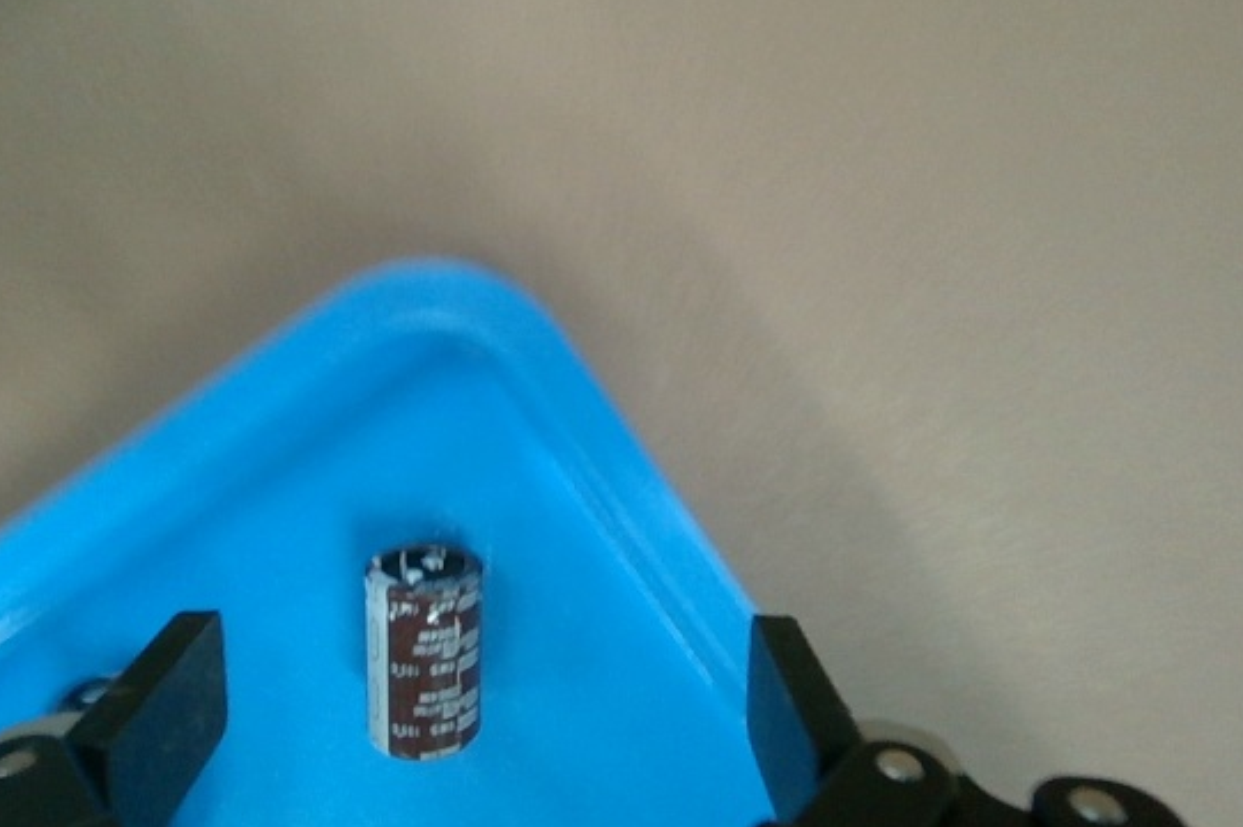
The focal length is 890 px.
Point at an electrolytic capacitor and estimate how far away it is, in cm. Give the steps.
Position in the image: (426, 591)
Endpoints: (423, 545), (423, 759)
Apparent span = 759 − 545 = 214 px
Real span ≈ 5.5 cm
Distance = focal length × real span / apparent span = 890 × 5.5 / 214 = 22.9 cm
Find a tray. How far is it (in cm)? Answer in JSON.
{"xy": [421, 410], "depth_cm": 23.4}
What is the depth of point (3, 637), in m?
0.24
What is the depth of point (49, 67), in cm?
22.5
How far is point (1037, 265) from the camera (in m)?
0.23
